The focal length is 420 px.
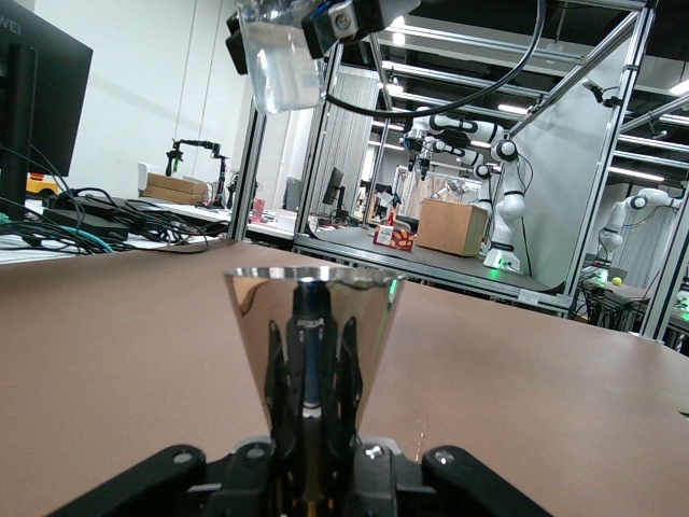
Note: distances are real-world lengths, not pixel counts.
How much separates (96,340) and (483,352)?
20.30 inches

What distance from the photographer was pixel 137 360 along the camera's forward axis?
1.223ft

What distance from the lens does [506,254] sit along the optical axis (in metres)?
2.301

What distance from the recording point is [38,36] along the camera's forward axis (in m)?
0.842

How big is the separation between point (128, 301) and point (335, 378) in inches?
19.94

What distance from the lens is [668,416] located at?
20.82 inches

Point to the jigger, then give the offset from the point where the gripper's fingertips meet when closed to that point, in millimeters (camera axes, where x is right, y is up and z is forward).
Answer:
[312,323], offset (2, 49, -70)

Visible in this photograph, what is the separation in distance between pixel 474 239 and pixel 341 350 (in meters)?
2.708

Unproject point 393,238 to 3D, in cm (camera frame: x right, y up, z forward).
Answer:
(24.8, 13.5, 230.4)

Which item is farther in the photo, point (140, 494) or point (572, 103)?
point (572, 103)

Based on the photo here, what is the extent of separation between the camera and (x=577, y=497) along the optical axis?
310 millimetres

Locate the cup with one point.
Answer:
(279,59)

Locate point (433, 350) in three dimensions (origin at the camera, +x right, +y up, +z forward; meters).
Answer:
(0.120, -0.124, 0.591)

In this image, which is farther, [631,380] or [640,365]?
[640,365]

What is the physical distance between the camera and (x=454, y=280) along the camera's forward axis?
1741 mm

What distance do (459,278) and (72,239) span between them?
1387 millimetres

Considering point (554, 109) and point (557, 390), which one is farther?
point (554, 109)

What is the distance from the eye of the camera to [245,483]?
9.6 cm

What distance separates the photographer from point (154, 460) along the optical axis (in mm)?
110
